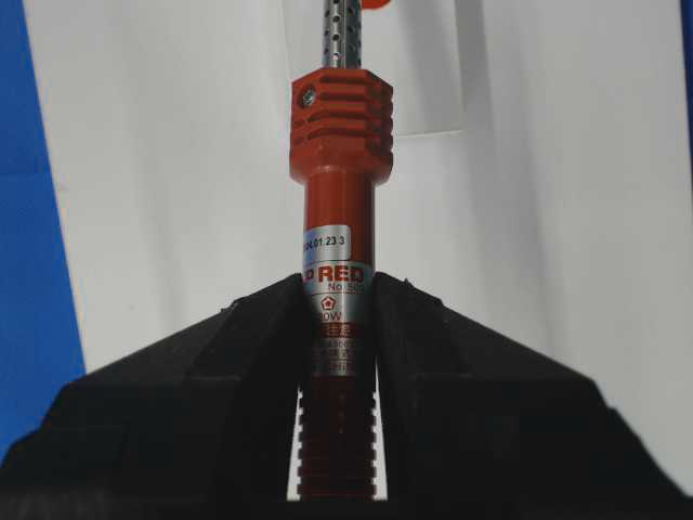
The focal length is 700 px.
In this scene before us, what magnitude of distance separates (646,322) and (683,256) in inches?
1.12

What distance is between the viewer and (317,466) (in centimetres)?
13.9

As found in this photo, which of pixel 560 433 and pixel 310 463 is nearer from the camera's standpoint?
pixel 560 433

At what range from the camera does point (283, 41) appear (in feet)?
0.82

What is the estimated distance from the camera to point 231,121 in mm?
251

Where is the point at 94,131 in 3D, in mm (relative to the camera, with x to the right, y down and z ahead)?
(-87, -49, 248)

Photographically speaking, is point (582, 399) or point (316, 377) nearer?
point (582, 399)

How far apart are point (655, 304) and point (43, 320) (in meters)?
0.23

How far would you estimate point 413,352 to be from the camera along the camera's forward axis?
95 millimetres

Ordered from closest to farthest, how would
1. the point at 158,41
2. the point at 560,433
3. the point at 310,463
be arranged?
the point at 560,433
the point at 310,463
the point at 158,41

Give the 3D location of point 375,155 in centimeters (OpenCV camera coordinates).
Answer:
(0.7, -2.5, 15.3)

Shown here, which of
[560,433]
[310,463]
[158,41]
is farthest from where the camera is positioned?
[158,41]

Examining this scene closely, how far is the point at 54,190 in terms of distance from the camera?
0.25m

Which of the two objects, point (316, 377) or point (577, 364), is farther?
point (577, 364)

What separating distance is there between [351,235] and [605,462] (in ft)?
0.29

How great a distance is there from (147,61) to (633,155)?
18.0 cm

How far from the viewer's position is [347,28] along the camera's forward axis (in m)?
0.16

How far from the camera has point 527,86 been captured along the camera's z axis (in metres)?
0.26

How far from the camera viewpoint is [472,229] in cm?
26.0

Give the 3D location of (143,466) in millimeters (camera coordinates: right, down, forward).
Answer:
(-19, 19, 68)

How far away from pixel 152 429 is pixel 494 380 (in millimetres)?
38

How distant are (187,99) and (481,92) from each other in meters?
0.11

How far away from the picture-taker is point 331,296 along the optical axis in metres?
0.15
